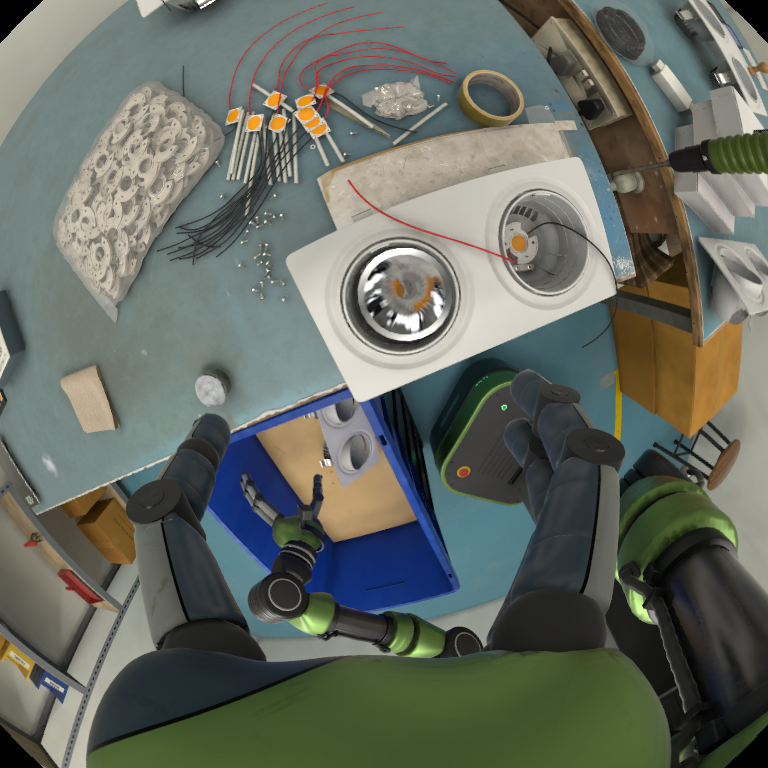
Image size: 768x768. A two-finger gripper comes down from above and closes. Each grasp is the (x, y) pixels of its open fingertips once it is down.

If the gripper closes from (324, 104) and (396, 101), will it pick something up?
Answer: No

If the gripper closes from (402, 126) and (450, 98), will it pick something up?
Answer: No

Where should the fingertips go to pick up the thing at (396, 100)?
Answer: [[365, 102], [425, 111]]

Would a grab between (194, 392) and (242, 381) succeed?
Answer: Yes

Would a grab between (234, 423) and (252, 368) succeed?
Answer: No

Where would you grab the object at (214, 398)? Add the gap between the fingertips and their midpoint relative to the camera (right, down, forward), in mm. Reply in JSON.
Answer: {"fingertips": [[200, 364], [233, 404]], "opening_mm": 60, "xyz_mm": [-191, 1, 317]}

